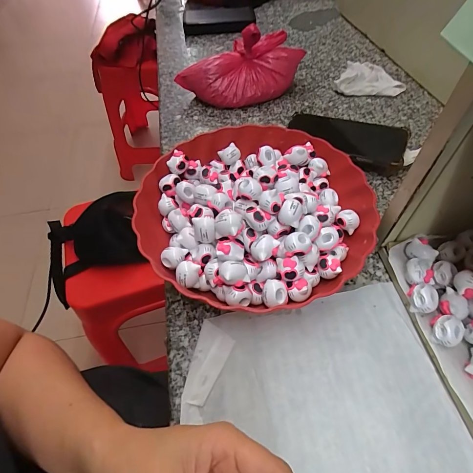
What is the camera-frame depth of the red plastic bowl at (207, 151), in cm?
33.2
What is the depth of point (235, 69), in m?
0.452
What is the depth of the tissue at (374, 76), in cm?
53.6
